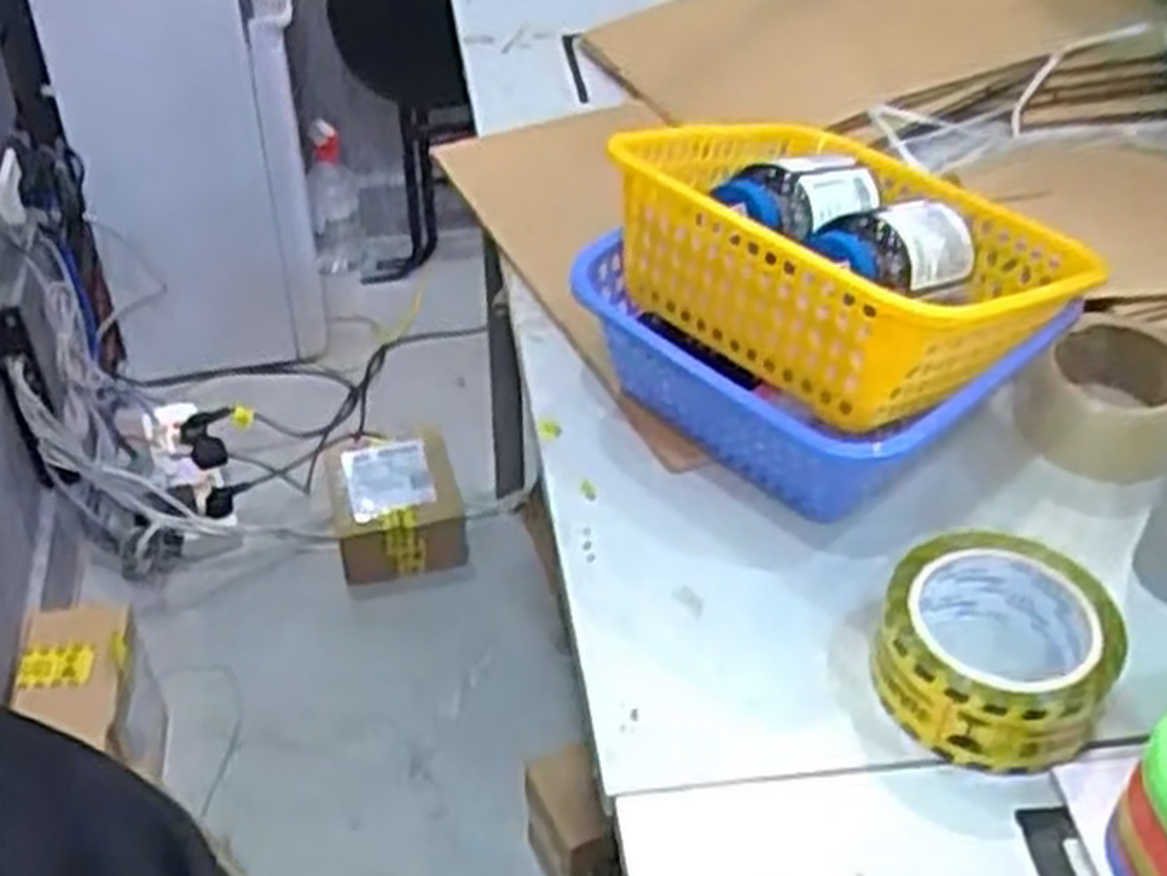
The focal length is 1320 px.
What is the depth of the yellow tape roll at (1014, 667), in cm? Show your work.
Edges: (869, 654), (1128, 654)
Real size ≈ 12.4 cm
Size in the image = 1128 − 869 = 259 px
Depth = focal length × real size ÷ size in the image = 1320 × 12.4 ÷ 259 = 63.2 cm
